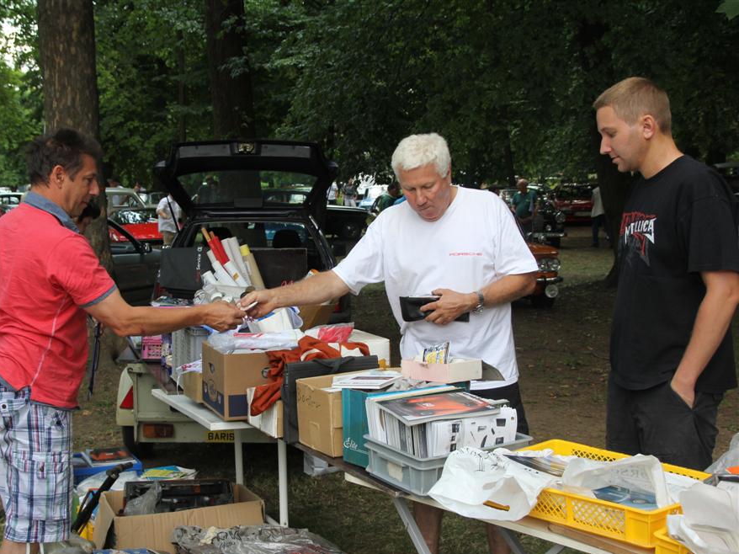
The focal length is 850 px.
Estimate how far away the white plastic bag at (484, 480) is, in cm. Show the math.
Opposite edges: (437, 481), (555, 481)
Actual size ≈ 34.4 cm
Apparent size = 555 - 437 = 118 px
Distance = focal length × actual size / apparent size = 850 × 34.4 / 118 = 247.8 cm
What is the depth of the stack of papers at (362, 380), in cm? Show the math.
Opposite edges: (332, 378), (401, 377)
Actual size ≈ 26.4 cm
Apparent size = √((401 - 332)² + (378 - 377)²) = 69 px
Distance = focal length × actual size / apparent size = 850 × 26.4 / 69 = 325.2 cm
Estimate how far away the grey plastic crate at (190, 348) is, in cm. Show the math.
Opposite edges: (190, 327), (190, 363)
Actual size ≈ 20.3 cm
Apparent size = 363 - 327 = 36 px
Distance = focal length × actual size / apparent size = 850 × 20.3 / 36 = 479.3 cm
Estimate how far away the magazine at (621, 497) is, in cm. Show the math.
Opposite edges: (592, 490), (656, 503)
Actual size ≈ 17.8 cm
Apparent size = √((656 - 592)² + (503 - 490)²) = 65 px
Distance = focal length × actual size / apparent size = 850 × 17.8 / 65 = 232.8 cm
